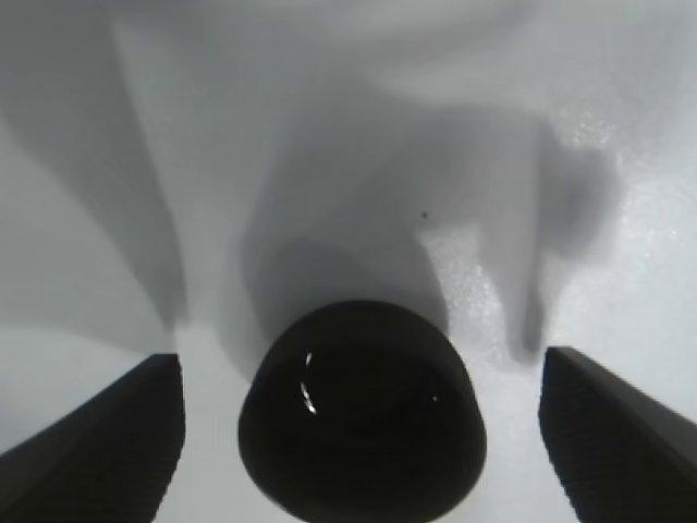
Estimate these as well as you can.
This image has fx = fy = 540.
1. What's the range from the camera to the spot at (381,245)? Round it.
It's about 14 cm away.
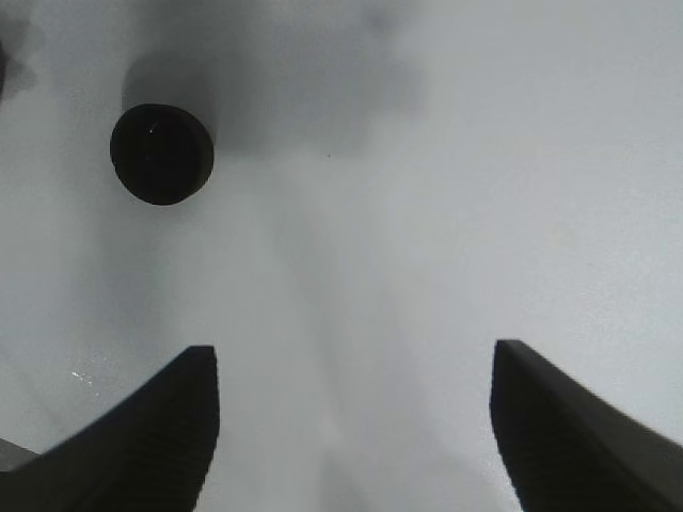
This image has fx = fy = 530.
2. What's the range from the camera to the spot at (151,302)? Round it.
It's about 34 cm away.
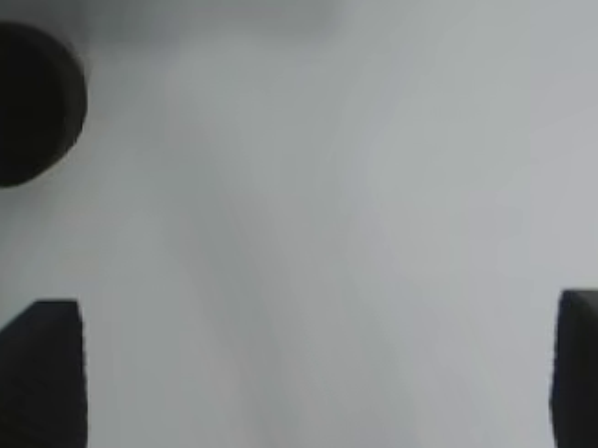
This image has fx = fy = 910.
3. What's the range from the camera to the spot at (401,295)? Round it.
It's about 30 cm away.
